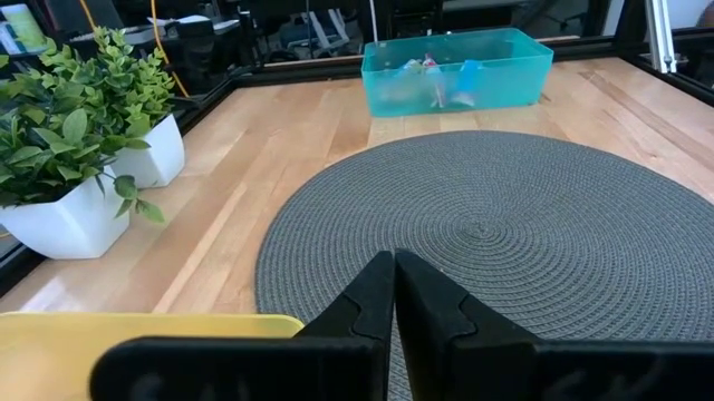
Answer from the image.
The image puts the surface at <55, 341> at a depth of 0.20 metres.
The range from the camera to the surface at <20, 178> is 0.27 metres.
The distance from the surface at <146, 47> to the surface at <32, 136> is 1.99 metres.
